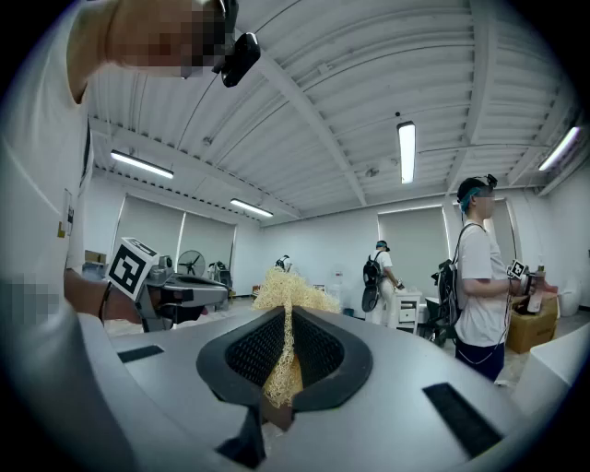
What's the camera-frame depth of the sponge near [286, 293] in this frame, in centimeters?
About 11.5 centimeters.
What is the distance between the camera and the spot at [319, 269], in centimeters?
Estimated at 350.6 centimeters.
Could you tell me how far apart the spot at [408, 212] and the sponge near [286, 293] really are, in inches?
It comes to 148.5 inches.
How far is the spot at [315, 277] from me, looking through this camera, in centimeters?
Roughly 350.5 centimeters from the viewpoint.
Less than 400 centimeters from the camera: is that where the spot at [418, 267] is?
Yes.
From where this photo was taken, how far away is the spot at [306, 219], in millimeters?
4057 millimeters.
